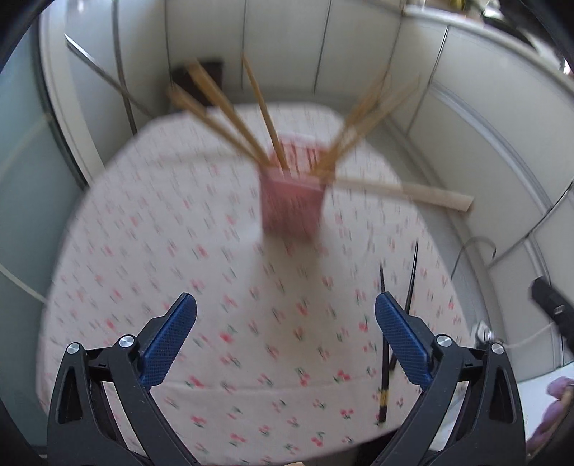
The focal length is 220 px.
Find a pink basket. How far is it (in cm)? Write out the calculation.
Location: (291, 196)
Opposite edges: (259, 180), (324, 191)
Span in the image = √((324 - 259)² + (191 - 180)²) = 66 px
Actual span ≈ 6.5 cm
Distance from the camera = focal length × actual span / span in the image = 220 × 6.5 / 66 = 21.7 cm
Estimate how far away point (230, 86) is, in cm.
98.7
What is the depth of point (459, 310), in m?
0.24
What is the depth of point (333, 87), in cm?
104.6
